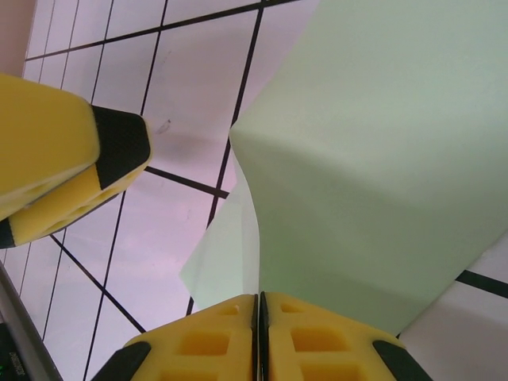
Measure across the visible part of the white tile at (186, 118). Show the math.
True span ≈ 9.5 cm
Edge pixels: (174, 173), (209, 20)
Apparent span = sqrt((209 - 174)^2 + (173 - 20)^2) = 157 px
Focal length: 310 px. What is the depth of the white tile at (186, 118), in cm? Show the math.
Depth = focal length * true span / apparent span = 310 * 9.5 / 157 = 18.8 cm
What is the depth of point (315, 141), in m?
0.130
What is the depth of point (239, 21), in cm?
17.1
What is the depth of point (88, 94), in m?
0.302
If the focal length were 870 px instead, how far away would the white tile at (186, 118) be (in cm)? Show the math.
Depth = focal length * true span / apparent span = 870 * 9.5 / 157 = 52.6 cm
